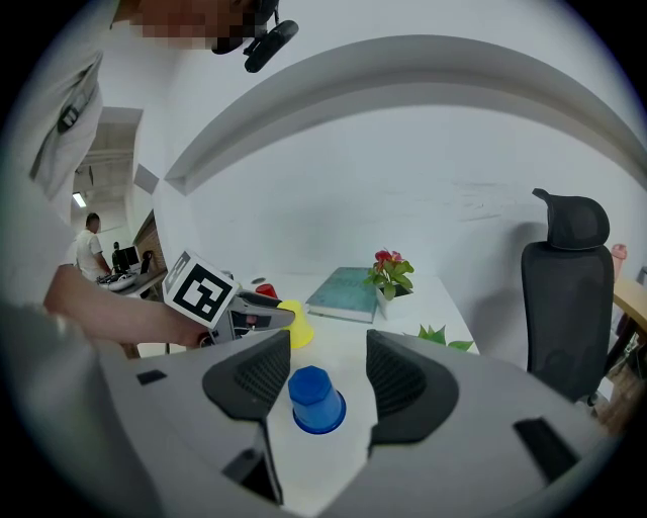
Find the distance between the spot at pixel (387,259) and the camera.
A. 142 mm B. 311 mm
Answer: B.
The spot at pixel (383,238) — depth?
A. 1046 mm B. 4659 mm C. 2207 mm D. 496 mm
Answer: D.
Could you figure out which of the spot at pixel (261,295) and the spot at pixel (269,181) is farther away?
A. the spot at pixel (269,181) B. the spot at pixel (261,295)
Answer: A.
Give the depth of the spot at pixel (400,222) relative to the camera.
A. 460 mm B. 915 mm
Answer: A.
